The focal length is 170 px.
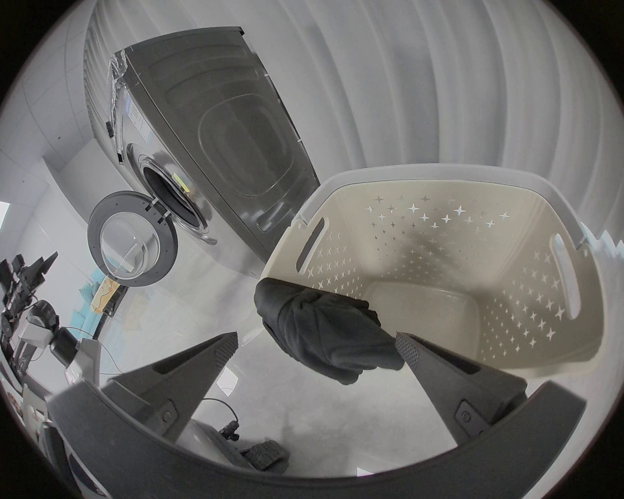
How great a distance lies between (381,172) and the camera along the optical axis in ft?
0.825

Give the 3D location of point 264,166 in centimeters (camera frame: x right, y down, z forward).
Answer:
(-13.5, -23.6, 43.6)

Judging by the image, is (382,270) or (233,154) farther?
(382,270)

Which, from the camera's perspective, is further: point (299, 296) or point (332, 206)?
point (332, 206)

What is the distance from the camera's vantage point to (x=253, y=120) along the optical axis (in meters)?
0.379

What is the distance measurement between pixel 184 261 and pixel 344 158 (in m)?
1.472

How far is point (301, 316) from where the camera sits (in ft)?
0.441

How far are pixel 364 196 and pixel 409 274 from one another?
268mm

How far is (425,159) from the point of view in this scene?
424 mm

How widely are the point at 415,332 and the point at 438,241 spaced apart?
0.823 ft

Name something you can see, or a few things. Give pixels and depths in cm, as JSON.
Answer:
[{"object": "dark garment", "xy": [325, 330], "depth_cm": 12.8}, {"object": "basket", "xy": [441, 171], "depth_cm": 20.2}]

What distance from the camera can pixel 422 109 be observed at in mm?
317

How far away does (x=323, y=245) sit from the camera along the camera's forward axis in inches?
11.74

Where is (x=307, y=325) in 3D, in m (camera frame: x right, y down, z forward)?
(-0.004, 0.062, 0.131)

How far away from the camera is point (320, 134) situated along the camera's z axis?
529mm

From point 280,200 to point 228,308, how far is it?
54.0 centimetres

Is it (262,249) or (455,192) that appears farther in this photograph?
(262,249)

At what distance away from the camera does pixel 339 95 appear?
40.0 cm
